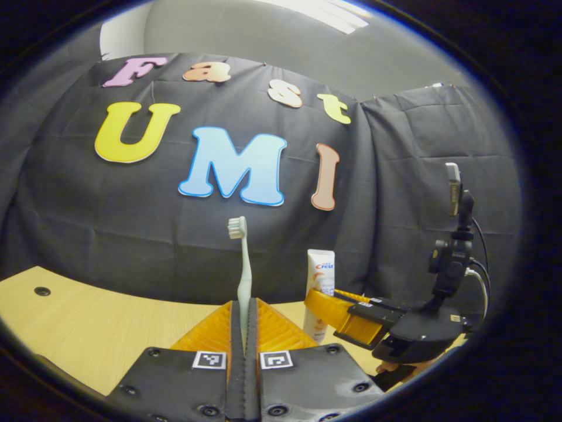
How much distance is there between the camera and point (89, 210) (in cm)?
40.9

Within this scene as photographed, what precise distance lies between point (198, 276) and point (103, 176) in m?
0.584

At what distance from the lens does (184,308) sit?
0.433 m

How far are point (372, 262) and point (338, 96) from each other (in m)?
1.242

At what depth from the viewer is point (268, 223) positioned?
0.756 metres

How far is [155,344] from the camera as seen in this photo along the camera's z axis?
0.220 metres

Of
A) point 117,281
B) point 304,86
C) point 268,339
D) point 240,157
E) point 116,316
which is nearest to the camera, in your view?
point 268,339

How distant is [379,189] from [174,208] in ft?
3.588

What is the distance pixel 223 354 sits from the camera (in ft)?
0.184

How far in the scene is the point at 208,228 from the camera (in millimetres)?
645

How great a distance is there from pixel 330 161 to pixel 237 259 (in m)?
0.700

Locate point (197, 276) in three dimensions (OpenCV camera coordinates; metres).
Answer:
(-0.301, 0.280, 0.604)

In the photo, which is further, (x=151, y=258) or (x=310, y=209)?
(x=310, y=209)

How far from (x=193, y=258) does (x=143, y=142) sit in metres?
0.571

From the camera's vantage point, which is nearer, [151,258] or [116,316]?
[116,316]

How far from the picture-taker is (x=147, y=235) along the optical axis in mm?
530

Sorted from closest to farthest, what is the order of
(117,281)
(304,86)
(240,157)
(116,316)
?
(116,316), (117,281), (240,157), (304,86)

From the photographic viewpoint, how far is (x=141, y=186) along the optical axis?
535 millimetres

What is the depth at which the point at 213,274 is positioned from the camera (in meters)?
0.636

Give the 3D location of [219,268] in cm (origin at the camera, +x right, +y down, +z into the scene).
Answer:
(-22.7, 24.9, 64.7)

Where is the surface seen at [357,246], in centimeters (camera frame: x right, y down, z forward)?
(43.4, 21.4, 96.4)

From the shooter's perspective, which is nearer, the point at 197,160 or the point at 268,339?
the point at 268,339

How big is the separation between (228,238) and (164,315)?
0.394 m
